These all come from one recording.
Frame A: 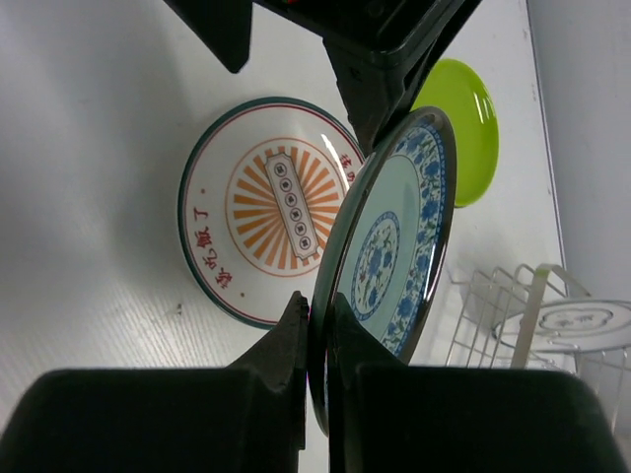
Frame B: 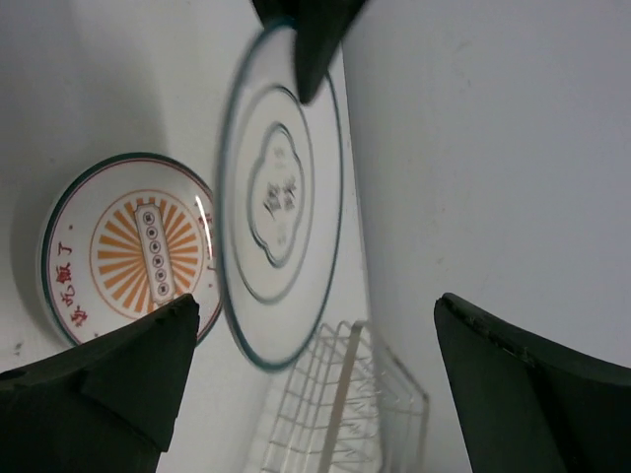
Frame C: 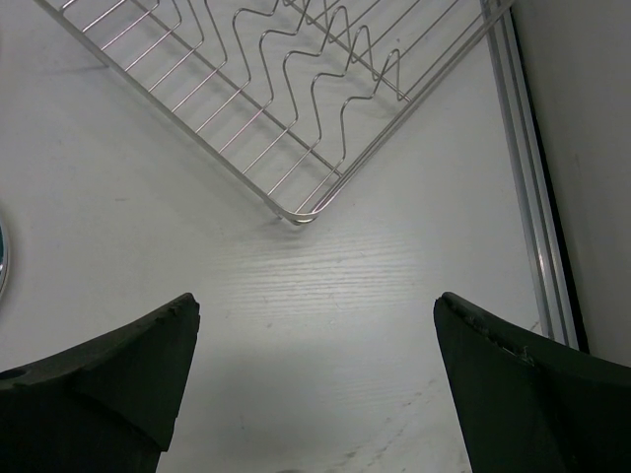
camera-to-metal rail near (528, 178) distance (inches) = 16
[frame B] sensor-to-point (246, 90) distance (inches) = 6
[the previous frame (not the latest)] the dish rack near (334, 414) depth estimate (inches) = 16
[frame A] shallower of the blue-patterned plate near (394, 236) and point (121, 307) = blue-patterned plate near (394, 236)
